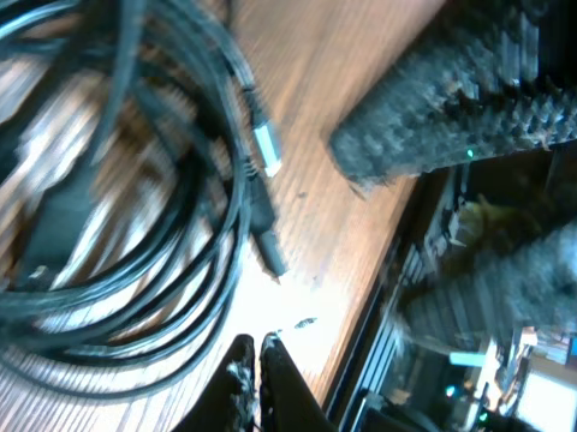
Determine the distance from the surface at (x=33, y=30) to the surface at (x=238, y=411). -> 114 millimetres
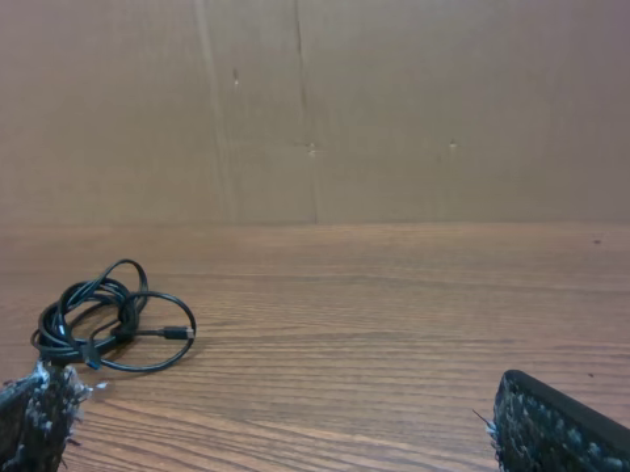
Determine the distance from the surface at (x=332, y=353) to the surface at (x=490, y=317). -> 154 millimetres
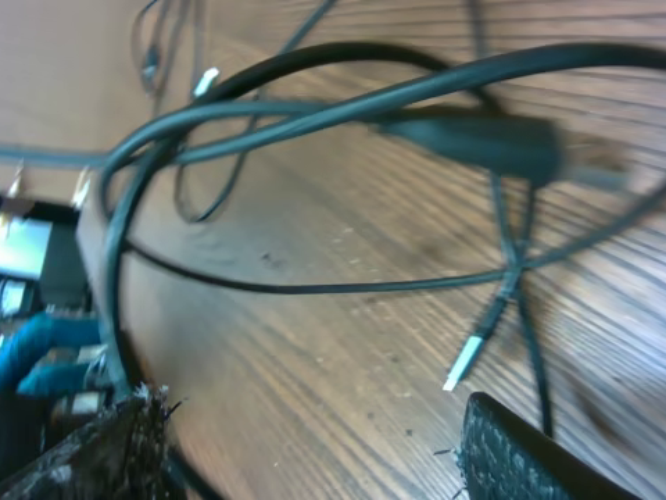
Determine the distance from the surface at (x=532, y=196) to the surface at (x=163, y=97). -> 500 millimetres
